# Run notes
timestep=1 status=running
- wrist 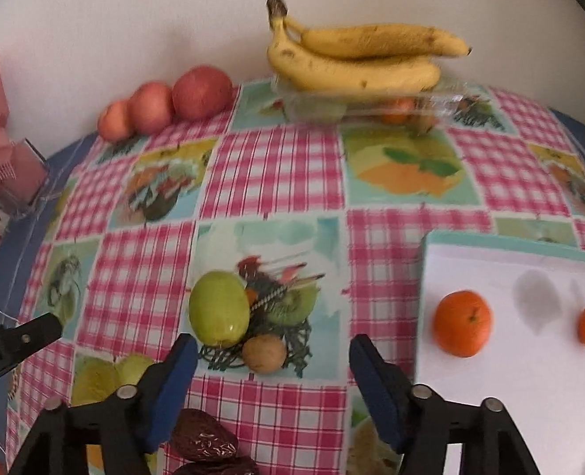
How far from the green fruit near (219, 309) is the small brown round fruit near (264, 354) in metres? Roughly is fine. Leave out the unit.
0.04
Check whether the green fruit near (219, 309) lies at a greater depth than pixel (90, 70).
No.
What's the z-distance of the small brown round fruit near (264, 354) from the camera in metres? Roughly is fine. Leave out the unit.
0.14
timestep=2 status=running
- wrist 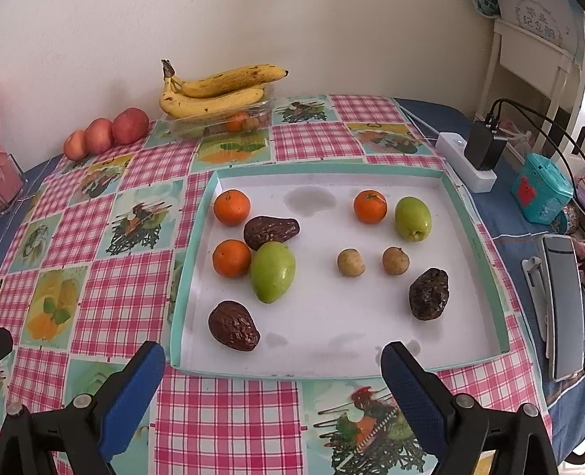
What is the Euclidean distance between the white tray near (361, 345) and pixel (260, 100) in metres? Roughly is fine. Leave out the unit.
0.38
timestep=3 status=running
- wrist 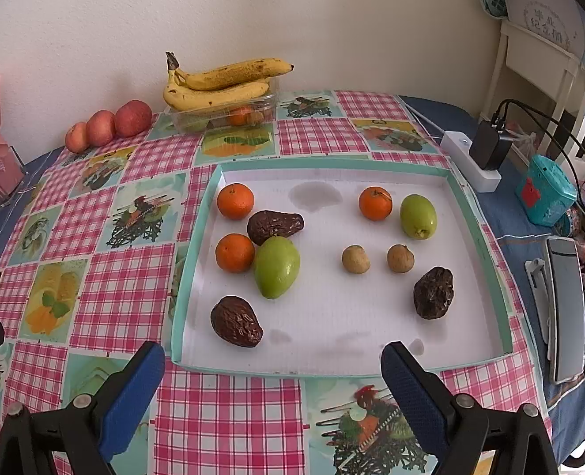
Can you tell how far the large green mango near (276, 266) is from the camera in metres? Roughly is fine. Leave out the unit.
0.22
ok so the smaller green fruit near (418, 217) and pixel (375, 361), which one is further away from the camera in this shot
smaller green fruit near (418, 217)
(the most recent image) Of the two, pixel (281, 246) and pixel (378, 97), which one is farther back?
pixel (378, 97)
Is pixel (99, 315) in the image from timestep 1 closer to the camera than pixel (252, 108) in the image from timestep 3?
Yes.
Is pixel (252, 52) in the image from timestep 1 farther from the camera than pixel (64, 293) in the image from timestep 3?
Yes.
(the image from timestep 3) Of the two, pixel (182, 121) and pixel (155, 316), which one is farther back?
pixel (182, 121)
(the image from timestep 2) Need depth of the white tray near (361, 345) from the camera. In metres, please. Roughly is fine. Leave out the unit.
0.21
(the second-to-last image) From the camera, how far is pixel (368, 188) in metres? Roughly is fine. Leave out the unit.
0.32
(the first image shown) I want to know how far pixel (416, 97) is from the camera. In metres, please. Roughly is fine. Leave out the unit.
0.21
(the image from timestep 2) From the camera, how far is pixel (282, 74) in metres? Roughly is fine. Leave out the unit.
0.39
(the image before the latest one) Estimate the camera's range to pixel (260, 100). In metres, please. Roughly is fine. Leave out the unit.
0.40
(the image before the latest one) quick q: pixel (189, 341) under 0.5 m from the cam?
Yes.
